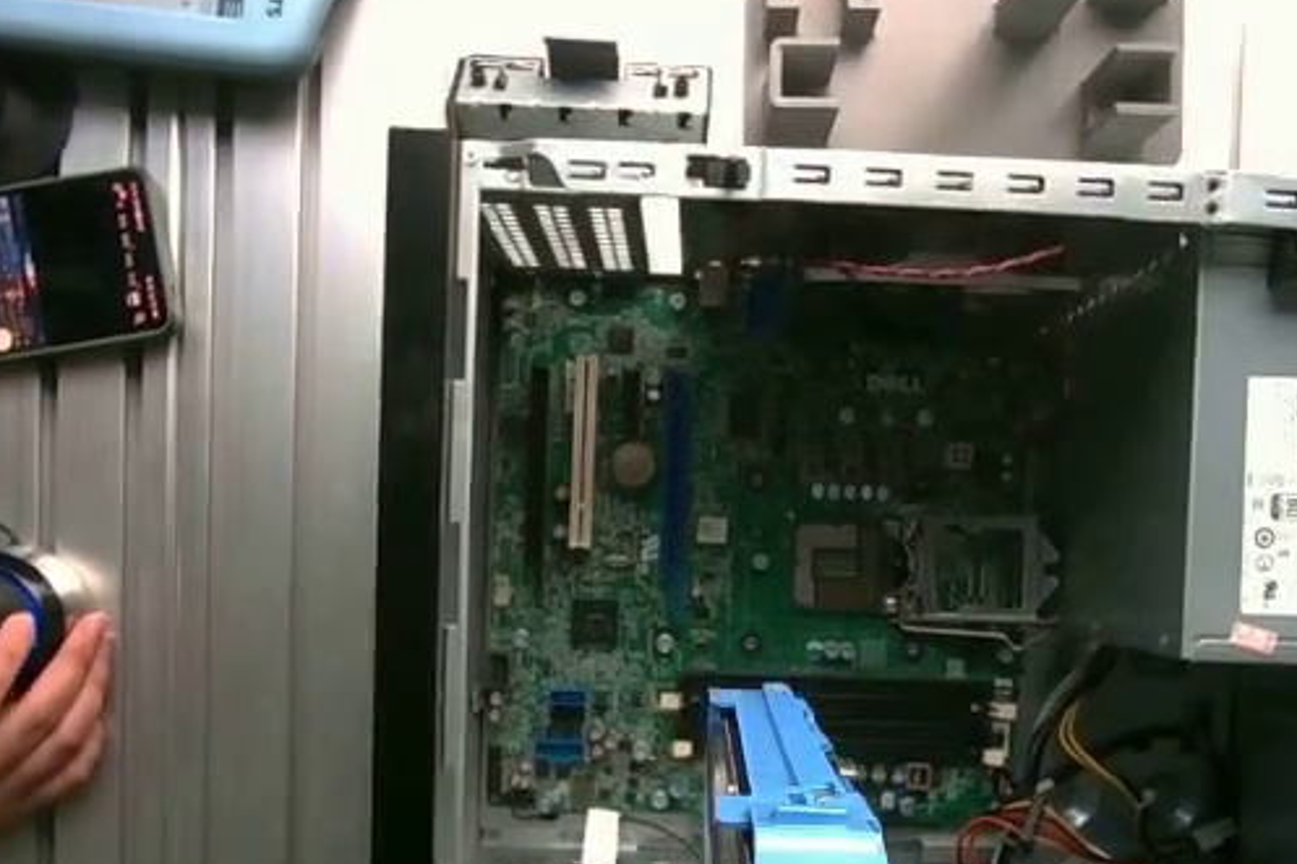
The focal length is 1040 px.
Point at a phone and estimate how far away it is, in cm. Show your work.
Position in the image: (50, 267)
Opposite edges: (7, 191), (34, 356)
Size in the image = √((34 − 7)² + (356 − 191)²) = 167 px
Physical size ≈ 7.5 cm
Distance = focal length × physical size ÷ size in the image = 1040 × 7.5 ÷ 167 = 46.7 cm
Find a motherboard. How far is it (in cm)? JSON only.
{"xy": [763, 476], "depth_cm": 47.2}
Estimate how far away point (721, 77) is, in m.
0.480
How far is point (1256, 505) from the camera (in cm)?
33.6
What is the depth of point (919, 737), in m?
0.473
